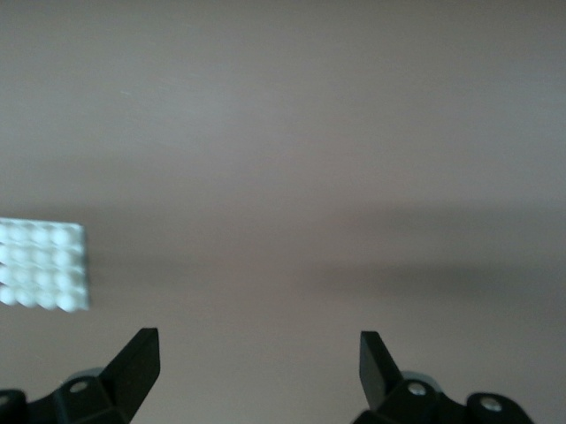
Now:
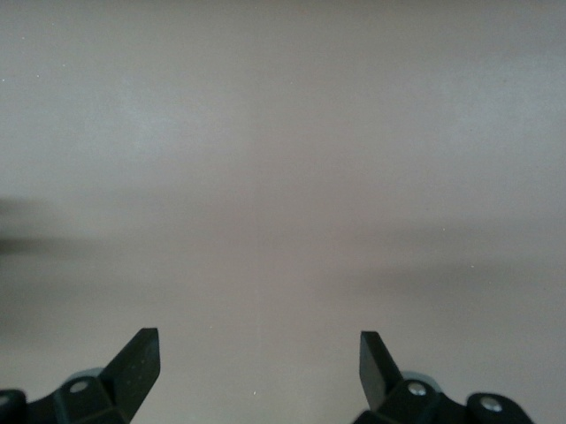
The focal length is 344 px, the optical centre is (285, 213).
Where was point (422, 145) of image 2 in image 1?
out of view
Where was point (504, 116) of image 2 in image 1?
out of view
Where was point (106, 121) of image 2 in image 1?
[242, 143]
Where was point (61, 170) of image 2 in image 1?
[183, 199]
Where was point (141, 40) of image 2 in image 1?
[296, 42]
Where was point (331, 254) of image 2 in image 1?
[520, 327]
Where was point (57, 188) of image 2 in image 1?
[177, 220]
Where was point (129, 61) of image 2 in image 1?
[278, 68]
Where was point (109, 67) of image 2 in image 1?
[251, 76]
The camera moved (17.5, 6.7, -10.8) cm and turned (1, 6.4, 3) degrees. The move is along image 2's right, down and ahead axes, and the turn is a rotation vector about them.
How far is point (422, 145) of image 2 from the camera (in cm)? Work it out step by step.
Same point in image 1: out of view, so can't triangulate
Depth ≈ 52.5 cm
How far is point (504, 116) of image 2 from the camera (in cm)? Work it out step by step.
Same point in image 1: out of view, so can't triangulate
Depth ≈ 51.5 cm
